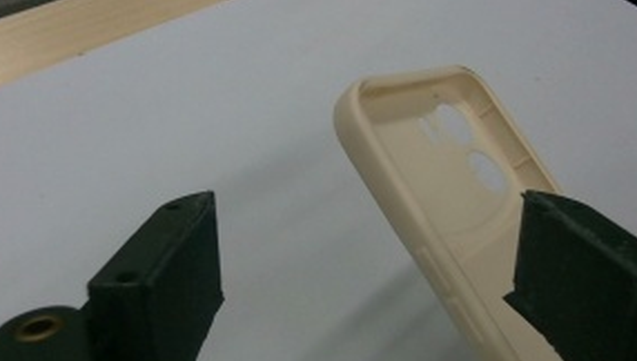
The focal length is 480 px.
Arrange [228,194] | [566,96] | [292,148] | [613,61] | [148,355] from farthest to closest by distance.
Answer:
[613,61] > [566,96] > [292,148] > [228,194] > [148,355]

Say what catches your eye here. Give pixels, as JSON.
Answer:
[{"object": "case", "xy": [439, 179]}]

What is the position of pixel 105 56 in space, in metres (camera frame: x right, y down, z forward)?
(-0.140, -0.081, 0.321)

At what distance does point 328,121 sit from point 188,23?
0.440ft

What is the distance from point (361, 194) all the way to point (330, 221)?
0.026m

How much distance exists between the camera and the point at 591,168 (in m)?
0.296

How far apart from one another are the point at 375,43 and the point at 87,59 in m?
0.196

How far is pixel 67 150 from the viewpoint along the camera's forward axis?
0.888 feet

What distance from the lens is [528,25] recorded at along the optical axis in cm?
38.4

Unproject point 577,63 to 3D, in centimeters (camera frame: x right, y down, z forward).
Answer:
(19.6, -8.8, 36.0)

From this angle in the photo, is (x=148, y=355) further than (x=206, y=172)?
No

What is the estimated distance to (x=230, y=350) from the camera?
211 mm

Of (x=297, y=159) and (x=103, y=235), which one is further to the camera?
(x=297, y=159)

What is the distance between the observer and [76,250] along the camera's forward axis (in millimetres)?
234

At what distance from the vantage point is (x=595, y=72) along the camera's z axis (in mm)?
354

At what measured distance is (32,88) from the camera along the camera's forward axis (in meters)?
0.297

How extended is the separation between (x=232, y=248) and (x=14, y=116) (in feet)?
0.512

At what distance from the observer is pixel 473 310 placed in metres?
0.131
